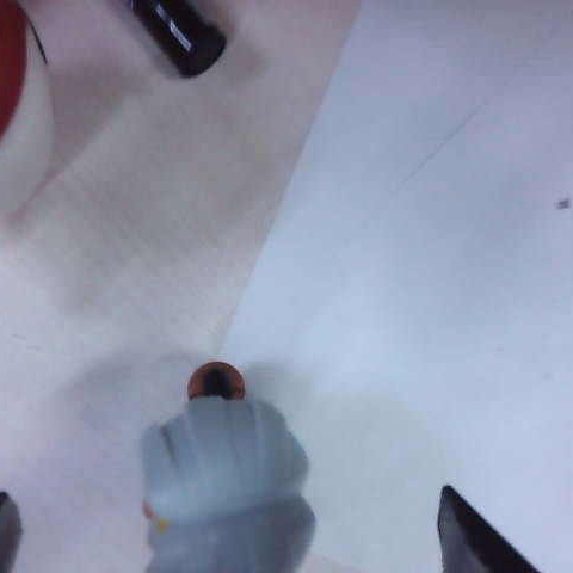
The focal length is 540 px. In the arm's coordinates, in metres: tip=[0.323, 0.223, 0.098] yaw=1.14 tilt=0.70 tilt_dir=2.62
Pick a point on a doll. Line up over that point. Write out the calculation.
Doll: at (227, 490)
Spot straight below the gripper: (231, 489)
Error right in the picture ≈ -0.001 m
Error up in the picture ≈ 0.000 m
Picture right, in the arm's axes = (cos(yaw), sin(yaw)) = (cos(1.14), sin(1.14)) = (0.418, 0.909)
Picture up, in the arm's axes = (-sin(yaw), cos(yaw)) = (-0.909, 0.418)
Move = error right × picture right + error up × picture up = -0.001 × (0.418, 0.909) + 0.000 × (-0.909, 0.418) = (0.000, -0.001) m
Target = tip + move = (0.323, 0.223) + (0.000, -0.001) = (0.323, 0.222) m
Distance to move = √(0.000² + (-0.001)²) = 0.001 m
Lined up to begin with (within 0.02 m)? 0.001 < 0.02, so yes
